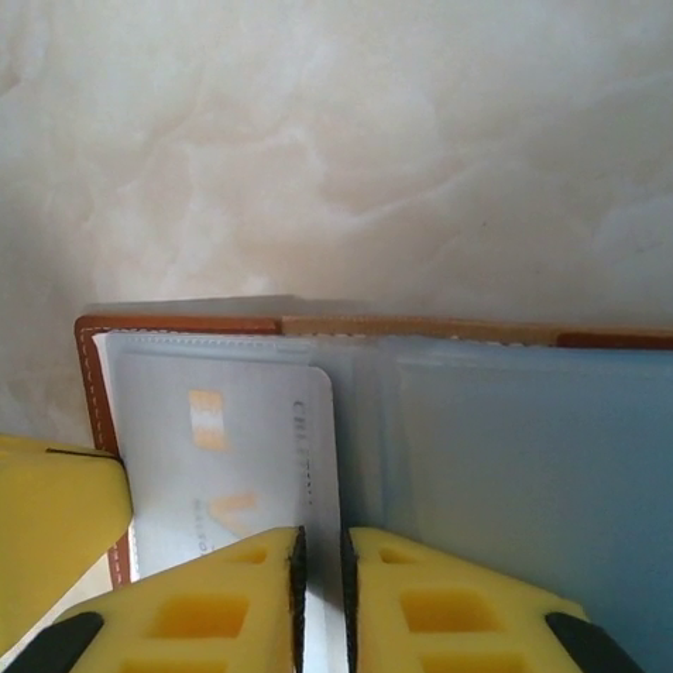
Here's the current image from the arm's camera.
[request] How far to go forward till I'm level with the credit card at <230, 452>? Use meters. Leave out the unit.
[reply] 0.014
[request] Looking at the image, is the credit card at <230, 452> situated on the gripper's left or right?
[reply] left
